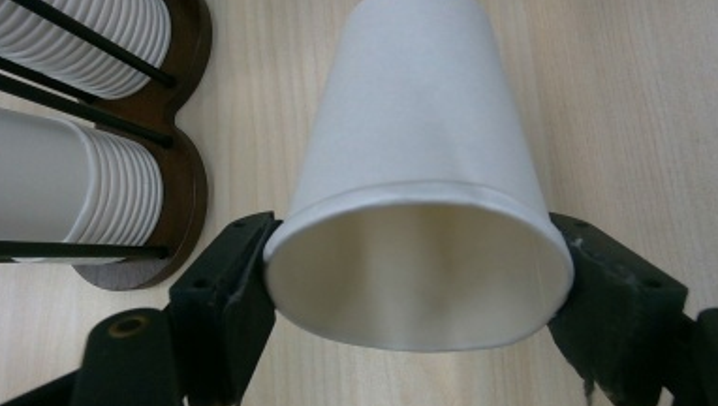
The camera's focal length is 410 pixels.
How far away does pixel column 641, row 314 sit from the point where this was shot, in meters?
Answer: It's about 0.059 meters away.
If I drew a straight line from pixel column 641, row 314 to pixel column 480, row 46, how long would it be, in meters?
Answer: Close to 0.063 meters.
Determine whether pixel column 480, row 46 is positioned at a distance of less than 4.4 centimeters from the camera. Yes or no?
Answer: no
